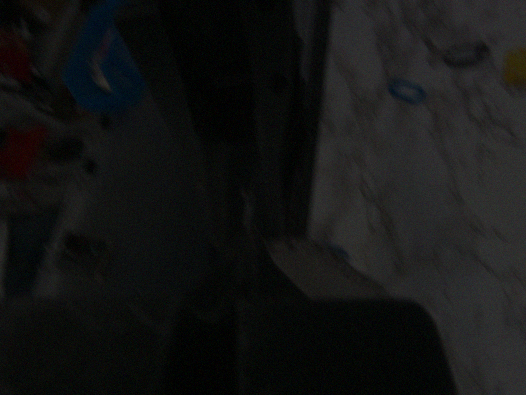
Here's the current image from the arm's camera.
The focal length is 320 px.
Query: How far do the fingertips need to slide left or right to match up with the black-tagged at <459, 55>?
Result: It's 24.4 centimeters to the right.
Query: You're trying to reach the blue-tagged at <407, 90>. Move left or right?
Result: right
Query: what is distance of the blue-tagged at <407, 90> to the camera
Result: About 41.1 centimeters from the camera.
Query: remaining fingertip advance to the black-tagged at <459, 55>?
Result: 29.9 centimeters ahead.
